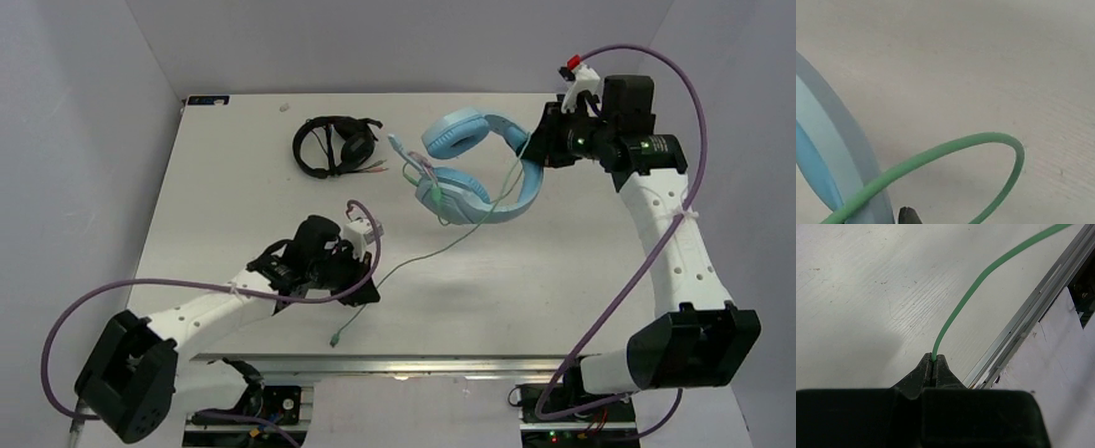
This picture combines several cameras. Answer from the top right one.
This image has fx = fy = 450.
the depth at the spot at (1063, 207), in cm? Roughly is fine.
That's 39 centimeters.
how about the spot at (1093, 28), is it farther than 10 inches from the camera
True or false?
true
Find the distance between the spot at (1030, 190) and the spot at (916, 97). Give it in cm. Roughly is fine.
Best guess: 14 centimeters.
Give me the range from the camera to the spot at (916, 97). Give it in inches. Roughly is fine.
Looks like 17 inches.
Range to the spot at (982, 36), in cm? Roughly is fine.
Somewhere near 44 centimeters.
